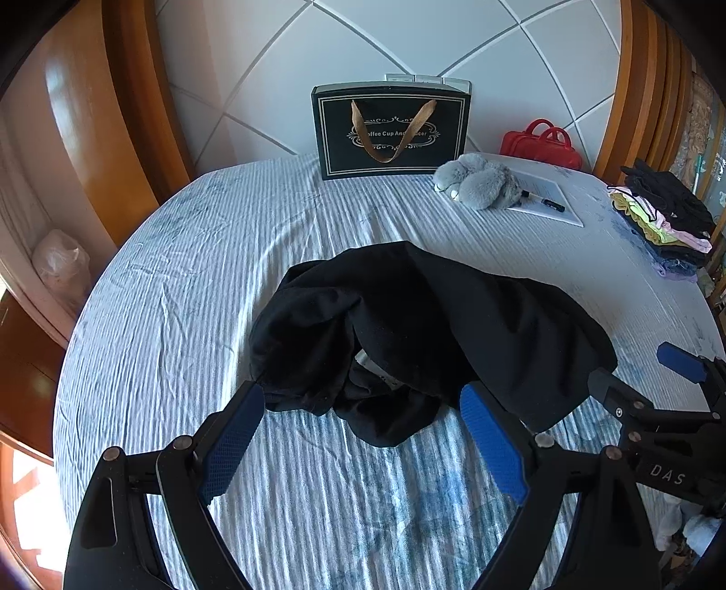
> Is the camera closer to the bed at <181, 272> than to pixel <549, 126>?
Yes.
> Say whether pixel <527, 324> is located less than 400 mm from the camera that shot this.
Yes.
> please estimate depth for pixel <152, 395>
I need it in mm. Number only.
252
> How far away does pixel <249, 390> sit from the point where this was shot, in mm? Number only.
103
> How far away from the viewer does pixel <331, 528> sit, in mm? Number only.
181
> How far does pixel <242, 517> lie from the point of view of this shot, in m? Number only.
0.183
